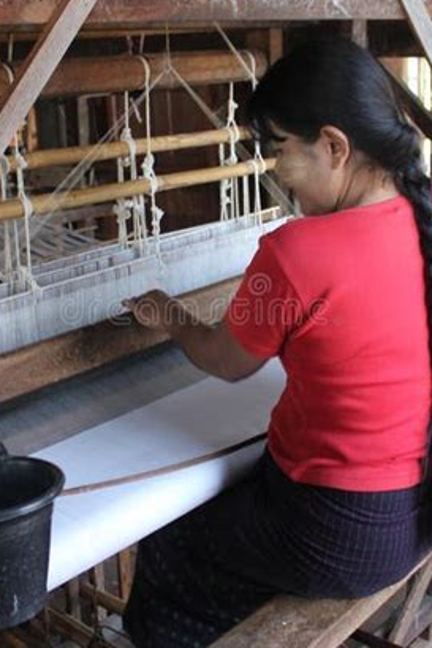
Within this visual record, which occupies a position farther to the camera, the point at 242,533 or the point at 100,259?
the point at 100,259

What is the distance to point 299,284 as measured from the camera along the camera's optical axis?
1541 mm

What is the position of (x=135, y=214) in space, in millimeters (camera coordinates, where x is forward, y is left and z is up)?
(2393, 201, 272)

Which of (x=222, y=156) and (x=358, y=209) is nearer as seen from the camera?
(x=358, y=209)

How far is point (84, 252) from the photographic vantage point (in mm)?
2337

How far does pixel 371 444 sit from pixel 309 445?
0.37 feet

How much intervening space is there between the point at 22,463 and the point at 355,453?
1.93ft

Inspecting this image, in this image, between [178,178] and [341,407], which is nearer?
[341,407]

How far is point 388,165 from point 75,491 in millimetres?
784

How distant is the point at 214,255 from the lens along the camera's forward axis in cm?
250

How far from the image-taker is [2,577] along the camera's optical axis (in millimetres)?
1280

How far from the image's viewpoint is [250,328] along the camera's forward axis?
5.48 feet

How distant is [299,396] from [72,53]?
172 cm

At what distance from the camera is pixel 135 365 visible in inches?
91.5

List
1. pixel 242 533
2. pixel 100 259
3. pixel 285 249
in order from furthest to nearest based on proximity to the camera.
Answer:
pixel 100 259 > pixel 242 533 > pixel 285 249

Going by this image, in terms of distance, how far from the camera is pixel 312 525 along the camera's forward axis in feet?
5.69

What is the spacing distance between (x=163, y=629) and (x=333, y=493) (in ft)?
1.90

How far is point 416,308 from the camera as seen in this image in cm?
161

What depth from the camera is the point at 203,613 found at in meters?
1.99

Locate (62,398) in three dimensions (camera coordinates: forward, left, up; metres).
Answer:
(2.11, 0.34, -0.16)

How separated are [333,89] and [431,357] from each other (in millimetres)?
485

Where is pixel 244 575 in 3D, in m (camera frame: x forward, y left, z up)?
(1.88, -0.05, -0.49)

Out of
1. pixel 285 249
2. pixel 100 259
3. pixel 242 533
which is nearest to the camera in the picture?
pixel 285 249
